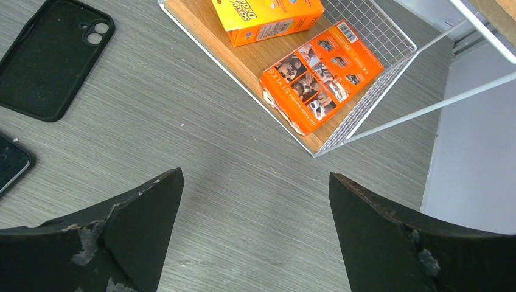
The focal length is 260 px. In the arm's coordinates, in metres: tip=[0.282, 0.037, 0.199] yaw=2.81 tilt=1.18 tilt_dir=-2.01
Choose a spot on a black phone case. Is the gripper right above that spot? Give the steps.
Black phone case: pixel (47, 62)
Spot straight below the gripper: (215, 201)
Gap right in the image: about -0.203 m
Gap up in the image: about 0.151 m
Image right, in the arm's axes = (cos(yaw), sin(yaw)) = (cos(2.81), sin(2.81)) = (-0.946, 0.326)
Image up, in the arm's axes = (-sin(yaw), cos(yaw)) = (-0.326, -0.946)
Move = gap right * image right + gap up * image up = -0.203 * (-0.946, 0.326) + 0.151 * (-0.326, -0.946) = (0.143, -0.209) m
Goal = tip + move = (0.282, 0.037) + (0.143, -0.209) = (0.425, -0.172) m
Distance to move = sqrt(0.143^2 + (-0.209)^2) = 0.253 m
Lined up (within 0.02 m)? 0.253 >= 0.02, so no
